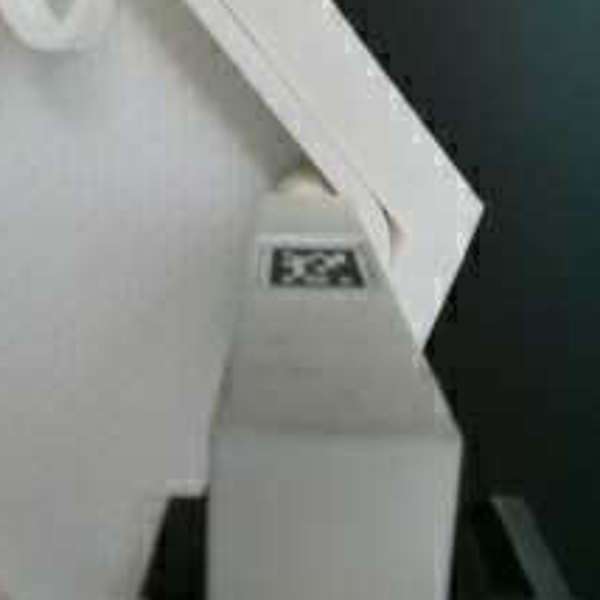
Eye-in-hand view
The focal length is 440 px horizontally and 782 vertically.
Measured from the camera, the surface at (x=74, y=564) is 20.4 cm away.
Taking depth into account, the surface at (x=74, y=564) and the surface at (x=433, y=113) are 19.4 cm apart.
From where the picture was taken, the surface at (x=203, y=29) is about 17.0 cm away.
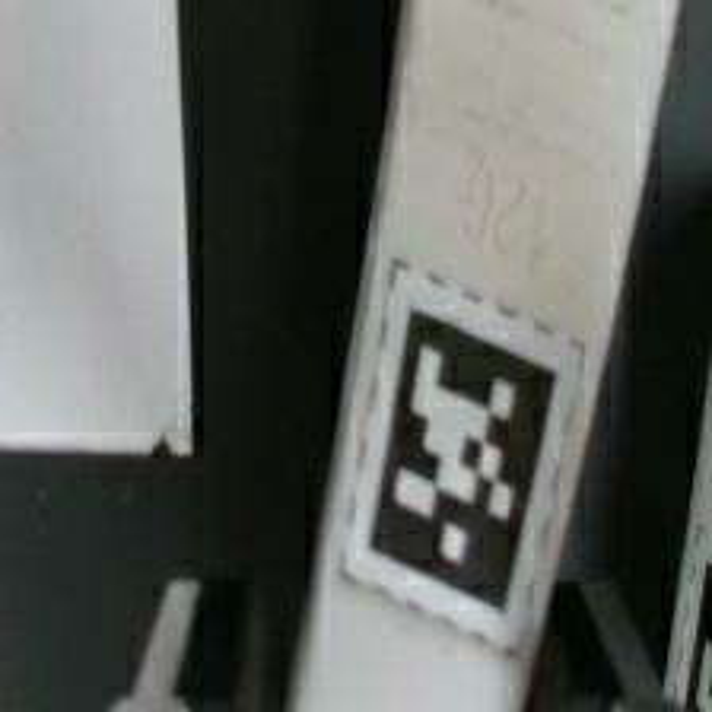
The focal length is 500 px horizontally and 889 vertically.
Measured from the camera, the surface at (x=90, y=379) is 9.6 cm away.
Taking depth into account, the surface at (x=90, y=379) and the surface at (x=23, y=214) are 2.0 cm apart.
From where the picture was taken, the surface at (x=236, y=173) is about 9.2 cm away.
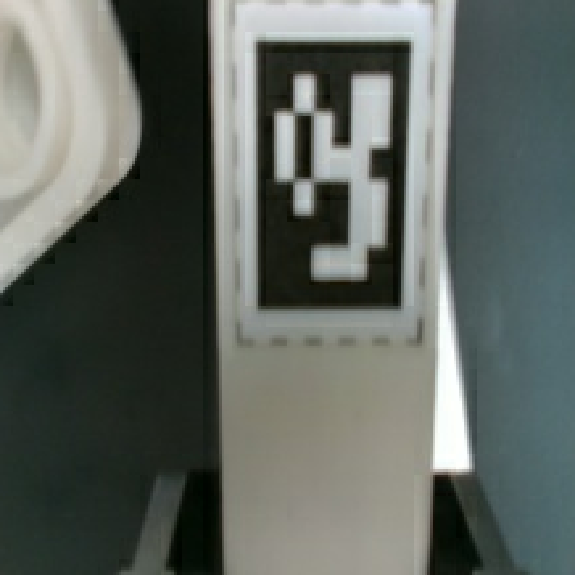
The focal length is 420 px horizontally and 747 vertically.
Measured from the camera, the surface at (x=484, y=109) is 14.7 cm away.
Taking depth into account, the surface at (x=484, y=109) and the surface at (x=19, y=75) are 15.6 cm apart.
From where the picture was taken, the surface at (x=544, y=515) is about 17.1 cm away.
